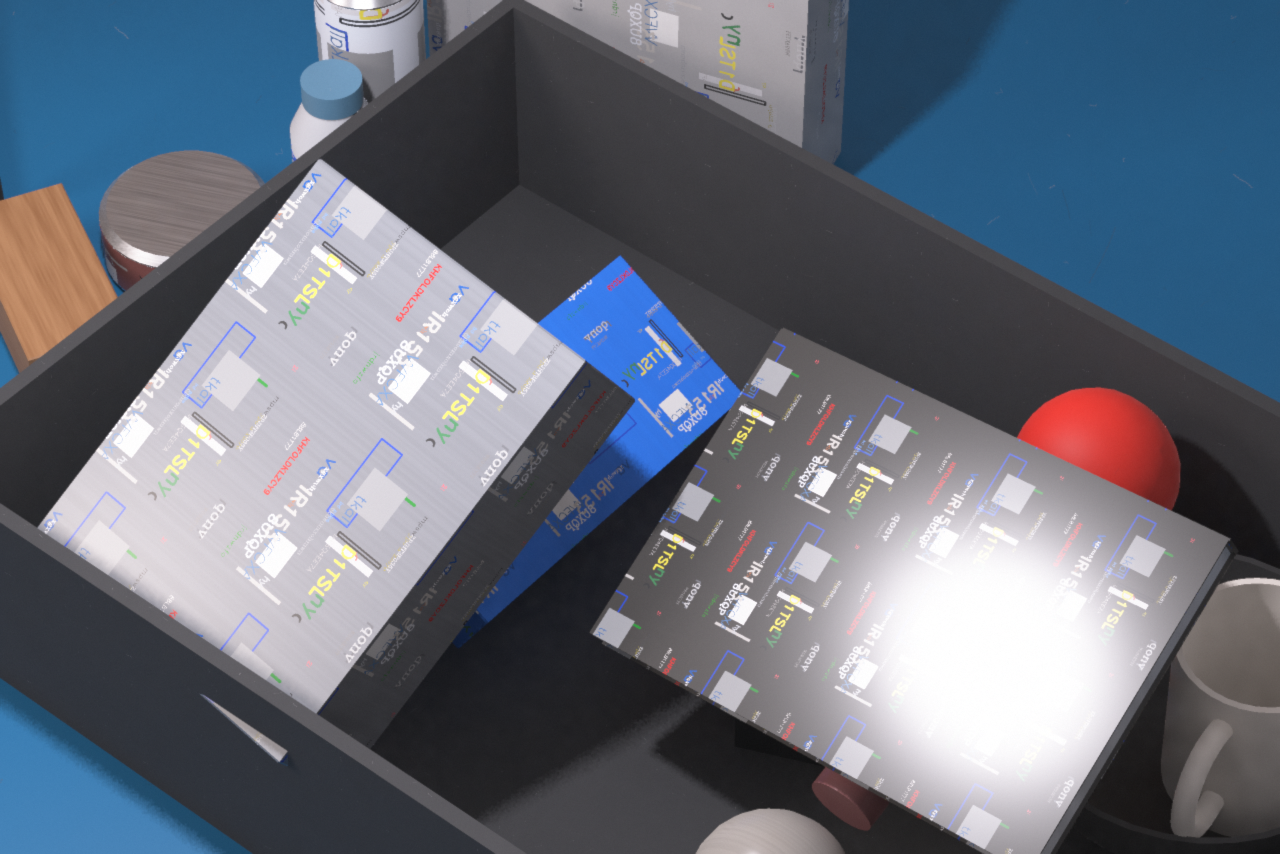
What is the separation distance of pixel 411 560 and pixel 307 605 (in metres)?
0.05

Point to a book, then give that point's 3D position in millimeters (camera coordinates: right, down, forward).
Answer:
[914,598], at (113, 70, 1496)

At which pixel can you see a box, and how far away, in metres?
[339, 459], 1.517 metres

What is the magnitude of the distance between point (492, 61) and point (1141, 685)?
51.5 cm

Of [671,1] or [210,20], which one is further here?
[210,20]

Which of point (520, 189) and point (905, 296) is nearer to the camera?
point (905, 296)

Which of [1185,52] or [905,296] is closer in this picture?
[905,296]

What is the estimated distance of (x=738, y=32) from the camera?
1766 mm

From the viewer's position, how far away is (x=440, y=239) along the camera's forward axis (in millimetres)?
1819

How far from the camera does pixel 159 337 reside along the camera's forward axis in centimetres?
166.1

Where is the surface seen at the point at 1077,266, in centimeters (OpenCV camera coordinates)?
(21.8, -8.0, 181.9)

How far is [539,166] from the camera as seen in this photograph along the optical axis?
72.25 inches

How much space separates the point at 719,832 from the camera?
1.50 meters

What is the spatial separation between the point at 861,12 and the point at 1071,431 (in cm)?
44.8

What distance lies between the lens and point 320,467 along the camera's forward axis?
4.983 feet

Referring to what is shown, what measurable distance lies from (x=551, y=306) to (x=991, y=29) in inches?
12.36

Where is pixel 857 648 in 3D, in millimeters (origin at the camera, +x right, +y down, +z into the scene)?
(89, 91, 1496)

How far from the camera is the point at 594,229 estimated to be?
1.83 metres

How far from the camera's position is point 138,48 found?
193.4 centimetres
